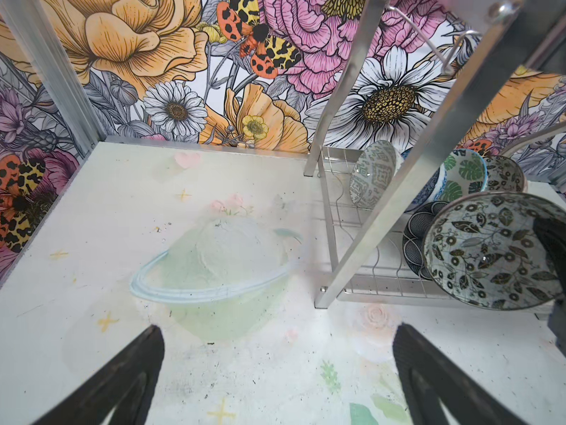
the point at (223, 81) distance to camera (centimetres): 45.9
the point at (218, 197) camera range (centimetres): 46.1
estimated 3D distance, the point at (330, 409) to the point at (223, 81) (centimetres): 52.3
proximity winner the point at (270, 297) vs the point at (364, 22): point at (364, 22)
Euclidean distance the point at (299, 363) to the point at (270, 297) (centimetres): 9.1
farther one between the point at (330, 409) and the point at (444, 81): point at (444, 81)
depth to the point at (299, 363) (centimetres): 32.4
